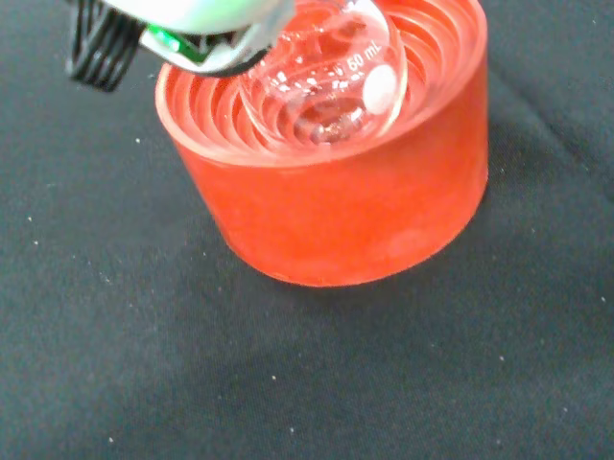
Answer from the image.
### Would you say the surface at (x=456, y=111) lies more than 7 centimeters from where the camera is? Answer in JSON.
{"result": true}

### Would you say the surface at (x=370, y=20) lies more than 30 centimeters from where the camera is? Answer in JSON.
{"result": false}

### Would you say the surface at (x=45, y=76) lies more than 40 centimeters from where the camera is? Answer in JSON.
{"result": false}

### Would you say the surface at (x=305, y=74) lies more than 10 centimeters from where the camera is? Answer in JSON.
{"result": true}

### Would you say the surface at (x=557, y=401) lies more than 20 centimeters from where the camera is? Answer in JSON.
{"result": false}

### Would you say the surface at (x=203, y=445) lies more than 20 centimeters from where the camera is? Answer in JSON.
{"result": false}

